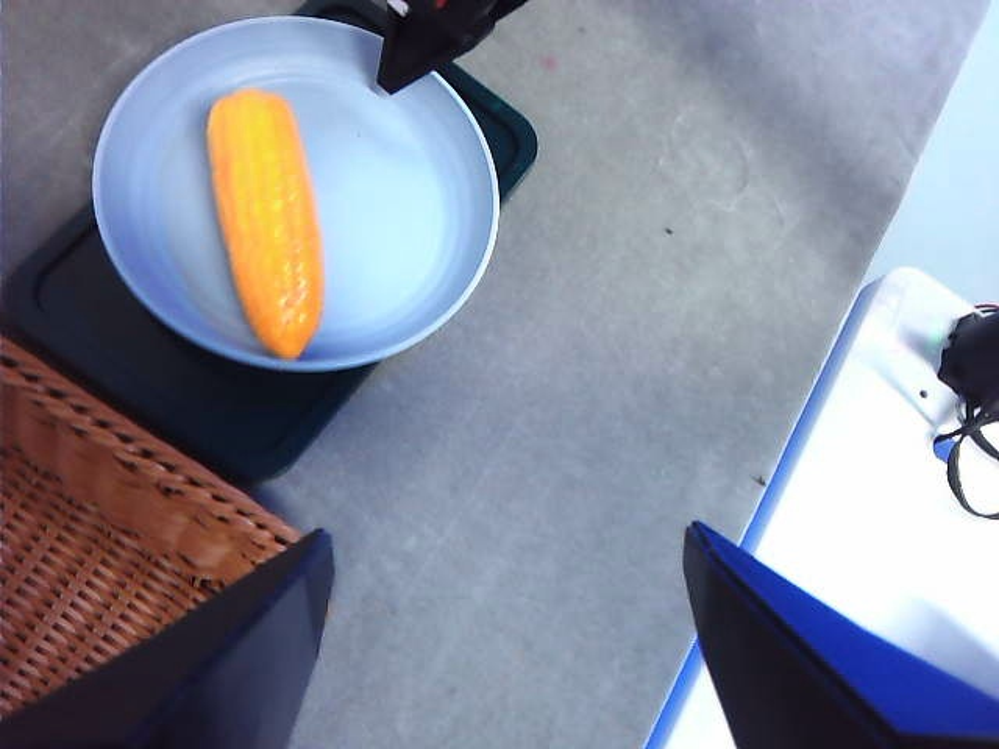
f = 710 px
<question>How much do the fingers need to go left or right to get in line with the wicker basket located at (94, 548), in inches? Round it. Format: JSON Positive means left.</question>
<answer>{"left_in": 7}</answer>
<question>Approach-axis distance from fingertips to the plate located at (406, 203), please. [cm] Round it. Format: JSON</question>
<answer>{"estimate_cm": 31}</answer>
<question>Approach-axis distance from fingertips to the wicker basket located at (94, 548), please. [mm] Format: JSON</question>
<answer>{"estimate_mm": 169}</answer>
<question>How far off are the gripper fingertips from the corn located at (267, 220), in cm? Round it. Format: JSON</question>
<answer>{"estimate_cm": 28}</answer>
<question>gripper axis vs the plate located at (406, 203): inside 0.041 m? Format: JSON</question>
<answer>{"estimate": false}</answer>
